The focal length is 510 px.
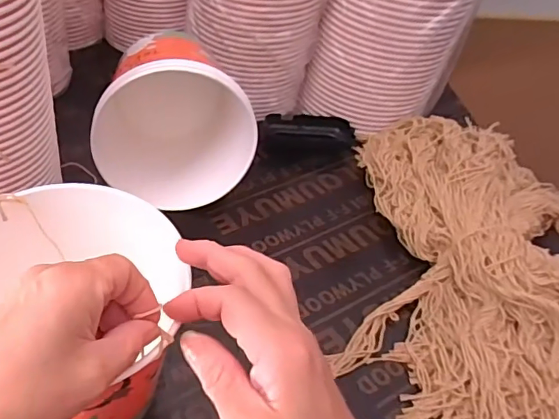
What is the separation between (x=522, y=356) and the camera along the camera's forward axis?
47.0cm

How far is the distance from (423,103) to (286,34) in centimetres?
20.7

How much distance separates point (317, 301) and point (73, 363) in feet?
1.047

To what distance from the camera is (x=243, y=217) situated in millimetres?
567

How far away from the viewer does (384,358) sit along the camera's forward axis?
0.477 metres

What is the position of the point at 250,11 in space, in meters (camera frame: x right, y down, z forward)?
(-0.037, -0.226, 0.588)

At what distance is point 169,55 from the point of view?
0.518 m

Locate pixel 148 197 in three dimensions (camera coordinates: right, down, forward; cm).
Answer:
(-15.3, -1.3, 56.9)

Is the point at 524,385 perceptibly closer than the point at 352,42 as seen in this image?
Yes

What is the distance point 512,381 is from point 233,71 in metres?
0.435

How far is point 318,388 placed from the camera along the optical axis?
0.261m

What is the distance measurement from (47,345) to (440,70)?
24.31 inches

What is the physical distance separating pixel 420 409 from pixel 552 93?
134.3cm

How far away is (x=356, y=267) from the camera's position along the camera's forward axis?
0.552 meters

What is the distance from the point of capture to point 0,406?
0.191 metres

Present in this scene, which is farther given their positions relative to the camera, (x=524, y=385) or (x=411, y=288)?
(x=411, y=288)

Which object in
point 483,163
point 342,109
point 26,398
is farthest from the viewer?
point 342,109

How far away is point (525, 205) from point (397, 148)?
139mm

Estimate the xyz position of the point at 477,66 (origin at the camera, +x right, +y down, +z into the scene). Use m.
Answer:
(0.577, -0.442, 1.756)

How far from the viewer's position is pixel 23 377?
0.196m

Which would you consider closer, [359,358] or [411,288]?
[359,358]

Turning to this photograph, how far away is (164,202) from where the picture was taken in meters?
0.563

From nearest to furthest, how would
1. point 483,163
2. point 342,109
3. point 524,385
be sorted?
point 524,385 < point 483,163 < point 342,109
